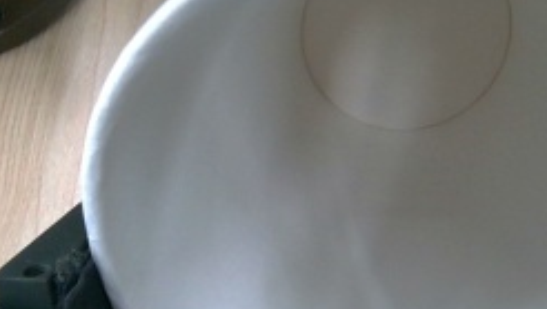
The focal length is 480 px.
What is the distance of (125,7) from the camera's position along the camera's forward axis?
198 millimetres

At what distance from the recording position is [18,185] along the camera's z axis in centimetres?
18.3

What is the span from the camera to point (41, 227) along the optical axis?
0.589 feet

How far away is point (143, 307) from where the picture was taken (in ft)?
0.22

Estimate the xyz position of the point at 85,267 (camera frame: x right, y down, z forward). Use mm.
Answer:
(-24, 15, 65)

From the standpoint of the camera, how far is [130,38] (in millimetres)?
195

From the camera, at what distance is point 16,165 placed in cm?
18.4

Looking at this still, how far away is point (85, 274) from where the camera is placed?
6.4 centimetres

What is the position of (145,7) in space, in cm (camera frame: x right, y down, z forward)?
(-4.9, -5.7, 19.8)

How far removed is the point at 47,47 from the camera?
0.19 meters

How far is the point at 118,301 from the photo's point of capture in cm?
6.6
